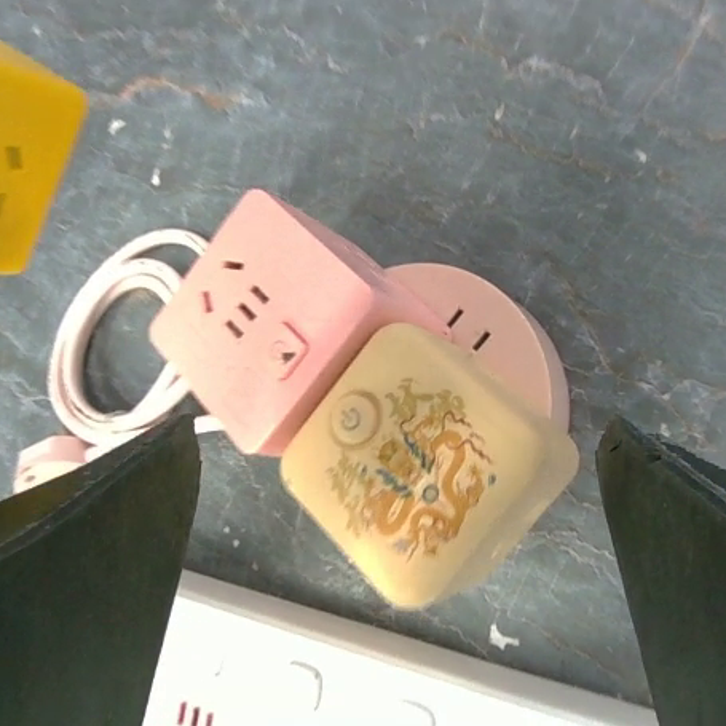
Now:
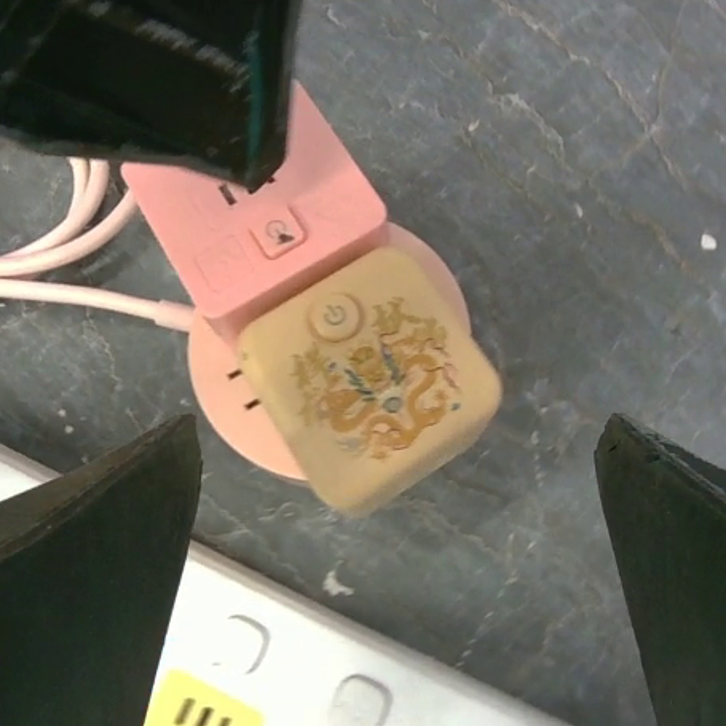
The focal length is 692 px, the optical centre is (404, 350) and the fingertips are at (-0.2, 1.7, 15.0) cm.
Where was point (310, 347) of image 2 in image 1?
[340, 456]
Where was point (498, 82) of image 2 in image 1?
[511, 52]
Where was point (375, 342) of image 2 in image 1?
[397, 433]
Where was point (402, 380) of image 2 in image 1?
[433, 465]
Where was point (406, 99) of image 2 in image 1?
[424, 116]
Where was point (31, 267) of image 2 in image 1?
[158, 411]
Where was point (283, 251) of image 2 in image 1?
[291, 368]
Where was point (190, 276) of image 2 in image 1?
[225, 419]
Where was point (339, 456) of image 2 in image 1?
[396, 560]
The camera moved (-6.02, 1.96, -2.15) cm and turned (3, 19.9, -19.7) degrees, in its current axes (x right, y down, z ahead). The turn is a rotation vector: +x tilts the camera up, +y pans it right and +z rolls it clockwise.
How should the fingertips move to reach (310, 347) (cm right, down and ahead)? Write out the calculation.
Same point in image 1: (340, 456)
Lens distortion: small
Without the rotation = (340, 456) rotated by (-3, -19.9, 19.7) degrees = (37, 431)
Shift in x = 37 - 310 = -273 px
Pixels from centre = 37 - 404 = -367 px
Depth = (focal length * move right - pixels from centre * move ahead) / shift = (692 * (-6.02) - (-367) * (-2.15)) / (-273) = (-4165.84 - 789.05) / (-273) = -4954.89 / (-273) = 18.1 cm
Right of the camera = (x - centre x) * depth / focal length = (310 - 404) * 18.1 / 692 = -2.5 cm
Down from the camera = (y - centre y) * depth / focal length = (347 - 350) * 18.1 / 692 = -0.1 cm
Offset = (right, down, depth) - fingertips = (-2.5, -0.1, 18.1) - (-0.2, 1.7, 15.0) = (-2.3, -1.8, 3.1) cm
Would the fingertips close on that exact spot? no
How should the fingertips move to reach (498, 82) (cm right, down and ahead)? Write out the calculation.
Same point in image 1: (511, 52)
Lens distortion: small
Without the rotation = (511, 52) rotated by (-3, -19.9, 19.7) degrees = (359, 109)
Shift in x = 359 - 498 = -139 px
Pixels from centre = 359 - 404 = -45 px
Depth = (focal length * move right - pixels from centre * move ahead) / shift = (692 * (-6.02) - (-45) * (-2.15)) / (-139) = (-4165.84 - 96.75) / (-139) = -4262.59 / (-139) = 30.7 cm
Right of the camera = (x - centre x) * depth / focal length = (498 - 404) * 30.7 / 692 = 4.2 cm
Down from the camera = (y - centre y) * depth / focal length = (82 - 350) * 30.7 / 692 = -11.9 cm
Offset = (right, down, depth) - fingertips = (4.2, -11.9, 30.7) - (-0.2, 1.7, 15.0) = (4.4, -13.6, 15.7) cm
Would the fingertips close on that exact spot? no
